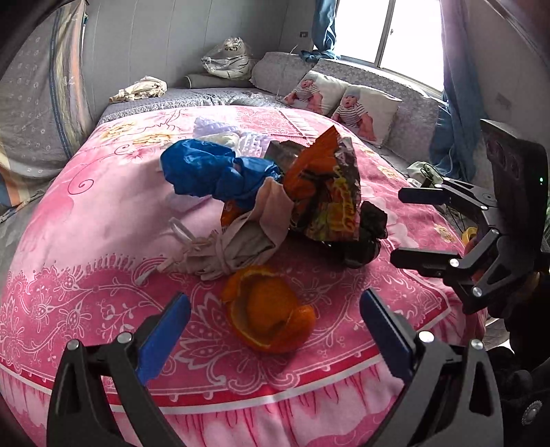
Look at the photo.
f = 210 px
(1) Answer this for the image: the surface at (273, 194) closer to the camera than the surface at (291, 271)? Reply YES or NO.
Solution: YES
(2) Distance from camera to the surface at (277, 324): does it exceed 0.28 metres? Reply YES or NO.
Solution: NO
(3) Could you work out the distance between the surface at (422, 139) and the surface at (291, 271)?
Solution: 1.276 metres
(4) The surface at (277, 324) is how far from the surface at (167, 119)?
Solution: 0.502 metres
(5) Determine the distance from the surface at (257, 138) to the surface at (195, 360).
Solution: 0.296 metres
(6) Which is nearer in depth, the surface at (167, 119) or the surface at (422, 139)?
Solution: the surface at (167, 119)
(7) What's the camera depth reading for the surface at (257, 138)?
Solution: 0.300 metres
